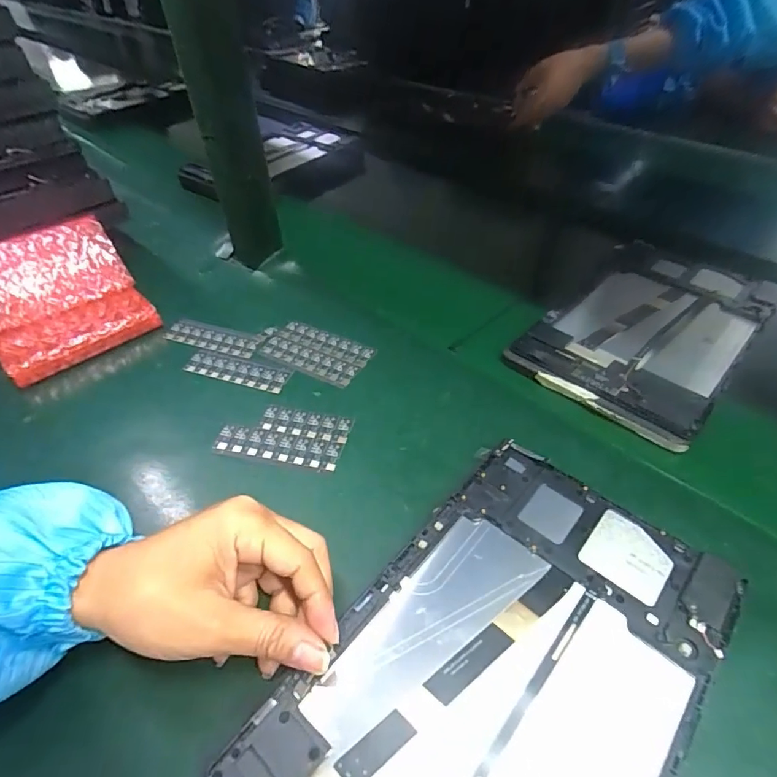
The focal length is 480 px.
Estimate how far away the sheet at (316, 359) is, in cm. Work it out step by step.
Opposite edges: (264, 329), (363, 369)
True size ≈ 9.3 cm
Size in the image = √((363 − 264)² + (369 − 329)²) = 107 px
Distance from the camera = focal length × true size ÷ size in the image = 480 × 9.3 ÷ 107 = 41.7 cm
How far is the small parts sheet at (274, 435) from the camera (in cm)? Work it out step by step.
Opposite edges: (219, 430), (342, 452)
True size ≈ 9.2 cm
Size in the image = √((342 − 219)² + (452 − 430)²) = 125 px
Distance from the camera = focal length × true size ÷ size in the image = 480 × 9.2 ÷ 125 = 35.3 cm
